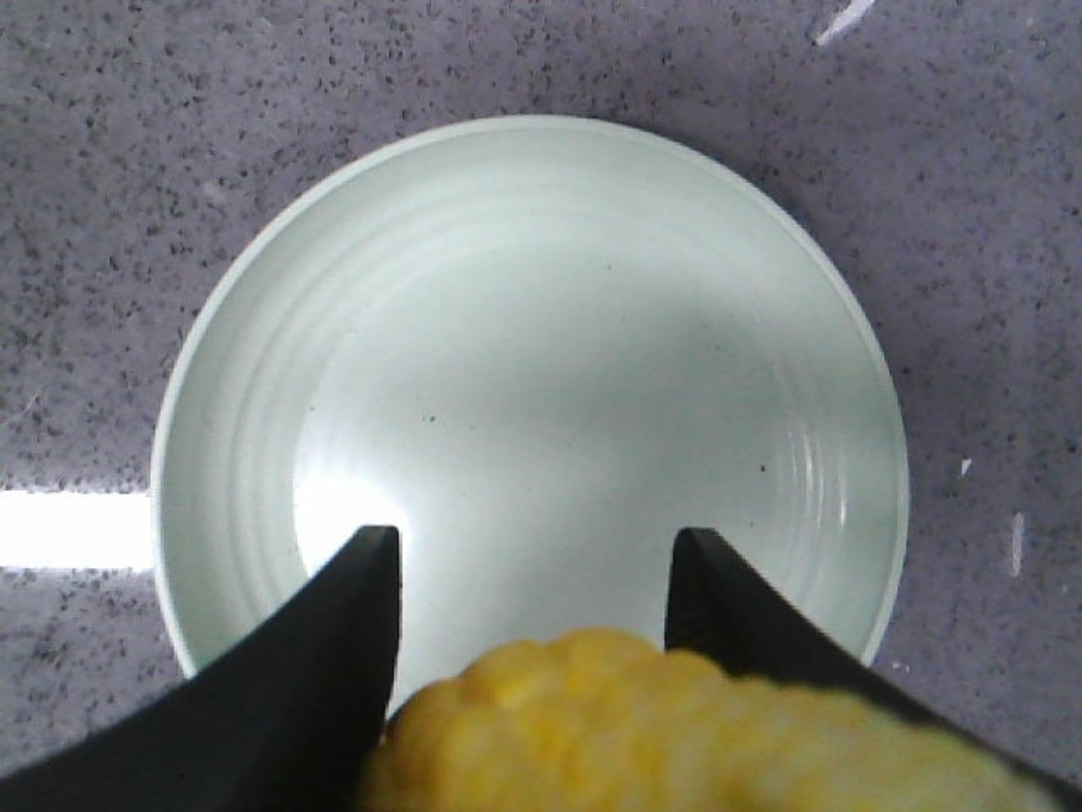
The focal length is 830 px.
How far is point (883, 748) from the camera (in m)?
0.068
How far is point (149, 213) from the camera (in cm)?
23.6
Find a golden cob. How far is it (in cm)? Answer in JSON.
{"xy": [592, 719], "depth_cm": 7.4}
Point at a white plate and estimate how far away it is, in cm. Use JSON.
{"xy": [535, 342], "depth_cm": 24.0}
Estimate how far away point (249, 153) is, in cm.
23.8
